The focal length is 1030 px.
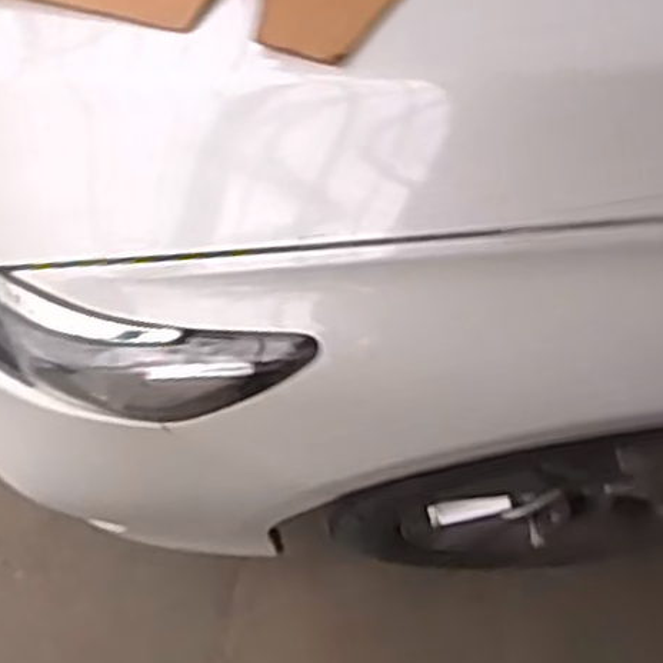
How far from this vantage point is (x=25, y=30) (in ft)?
2.672

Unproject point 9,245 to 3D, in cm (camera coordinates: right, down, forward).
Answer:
(-26.9, -7.3, 87.2)

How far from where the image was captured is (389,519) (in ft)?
3.869

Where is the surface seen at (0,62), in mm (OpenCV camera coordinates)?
(-266, -217, 824)

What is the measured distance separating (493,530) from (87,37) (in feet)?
2.546

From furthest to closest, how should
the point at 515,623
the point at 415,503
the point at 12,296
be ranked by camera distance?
the point at 515,623
the point at 415,503
the point at 12,296

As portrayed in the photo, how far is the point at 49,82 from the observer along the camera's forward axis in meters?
0.828

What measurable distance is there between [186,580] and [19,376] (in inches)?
23.42

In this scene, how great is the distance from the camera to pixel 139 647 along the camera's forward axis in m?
1.416

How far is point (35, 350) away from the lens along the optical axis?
0.878 meters

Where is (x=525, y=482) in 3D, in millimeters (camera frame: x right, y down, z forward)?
(215, 166, 1154)

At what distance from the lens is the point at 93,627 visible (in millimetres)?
1434

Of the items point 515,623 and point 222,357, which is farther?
point 515,623

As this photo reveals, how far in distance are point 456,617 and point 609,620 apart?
22.3 centimetres

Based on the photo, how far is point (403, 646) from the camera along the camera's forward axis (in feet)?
4.781

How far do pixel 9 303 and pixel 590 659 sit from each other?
3.291ft

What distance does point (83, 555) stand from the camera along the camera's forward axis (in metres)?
1.462

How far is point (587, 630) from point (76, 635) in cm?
71.0

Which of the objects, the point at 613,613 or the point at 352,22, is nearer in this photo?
the point at 352,22

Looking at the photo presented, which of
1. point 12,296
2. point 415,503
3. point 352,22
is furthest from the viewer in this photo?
point 415,503

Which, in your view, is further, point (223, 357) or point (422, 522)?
point (422, 522)

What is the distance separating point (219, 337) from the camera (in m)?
0.829

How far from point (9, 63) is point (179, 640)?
0.859 meters
